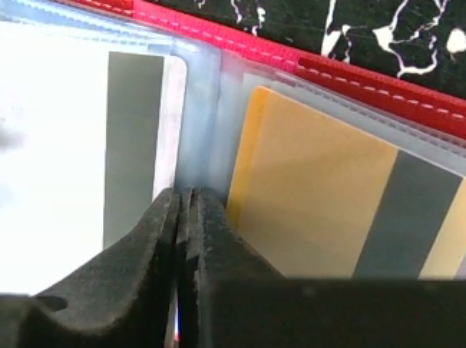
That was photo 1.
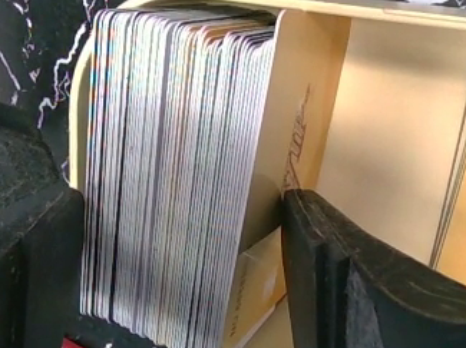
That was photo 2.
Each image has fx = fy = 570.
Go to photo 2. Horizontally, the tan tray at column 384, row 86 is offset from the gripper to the right.
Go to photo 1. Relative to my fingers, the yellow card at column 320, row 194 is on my right.
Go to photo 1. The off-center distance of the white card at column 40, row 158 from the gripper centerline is 39 millimetres left.
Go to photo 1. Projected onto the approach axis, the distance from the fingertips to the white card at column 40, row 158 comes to 11 millimetres.
